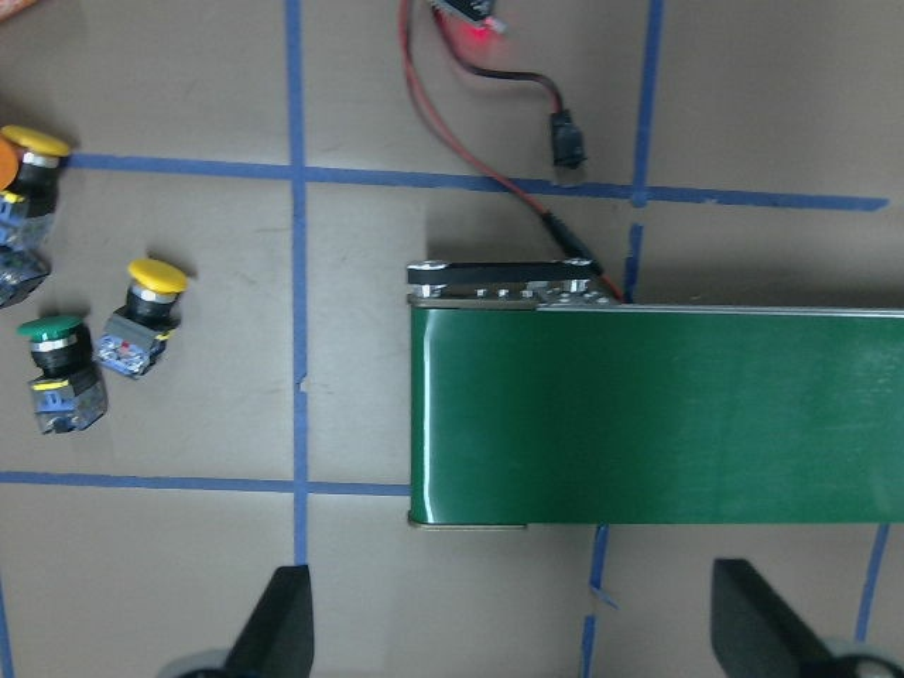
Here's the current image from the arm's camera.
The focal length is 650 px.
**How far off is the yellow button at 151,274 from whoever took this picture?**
Maybe 44.1 centimetres.

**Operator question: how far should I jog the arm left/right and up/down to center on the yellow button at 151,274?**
Go 21.9 centimetres to the left and 7.0 centimetres up.

